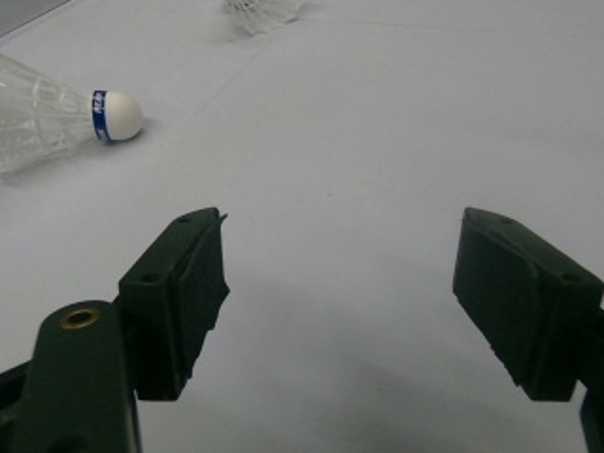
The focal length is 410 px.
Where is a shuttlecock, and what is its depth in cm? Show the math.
Location: (21, 114)
Endpoints: (17, 169), (48, 80)
Span in pixels = sqrt((48 - 17)^2 + (169 - 80)^2) = 94 px
Physical span ≈ 4.7 cm
Depth = focal length * physical span / span in pixels = 410 * 4.7 / 94 = 20.5 cm
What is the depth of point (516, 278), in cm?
7.9
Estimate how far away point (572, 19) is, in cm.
26.6
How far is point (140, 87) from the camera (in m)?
0.26
